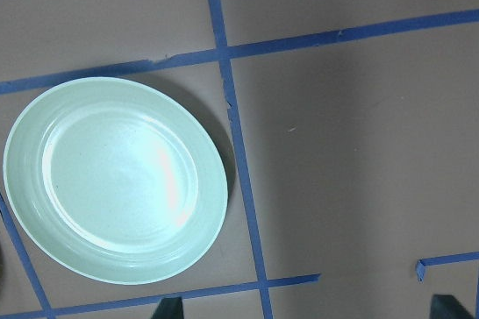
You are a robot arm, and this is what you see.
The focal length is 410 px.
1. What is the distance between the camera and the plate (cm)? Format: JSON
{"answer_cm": 38.3}
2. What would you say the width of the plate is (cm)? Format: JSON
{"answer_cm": 19.6}
